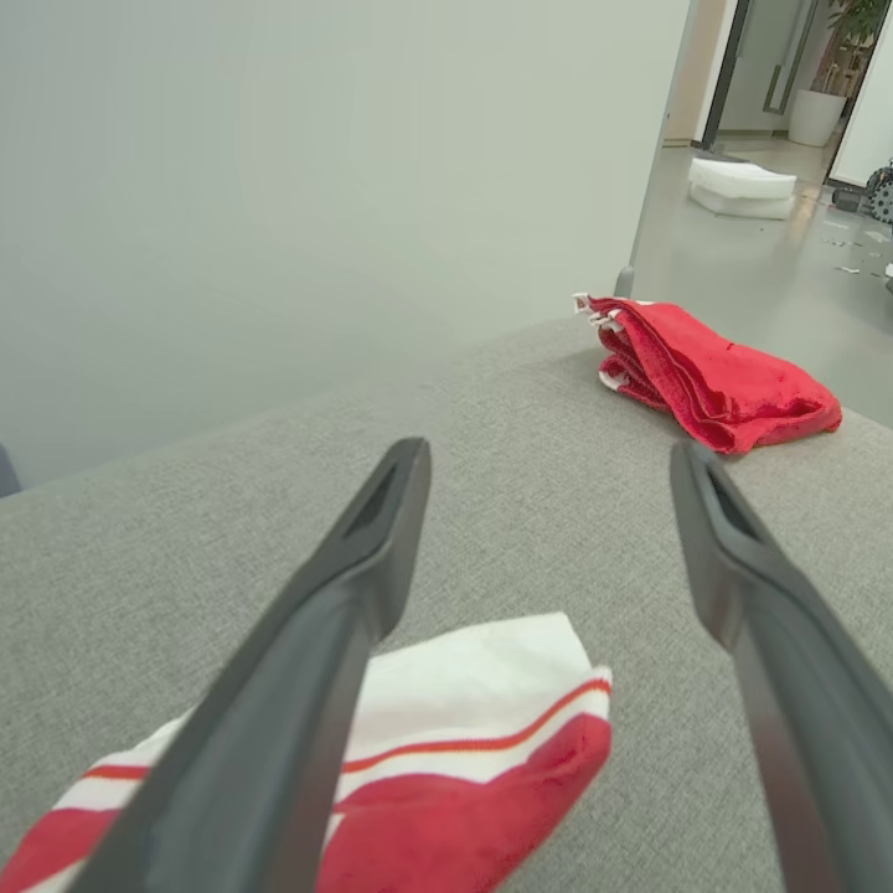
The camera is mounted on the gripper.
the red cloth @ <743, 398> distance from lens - 41 cm
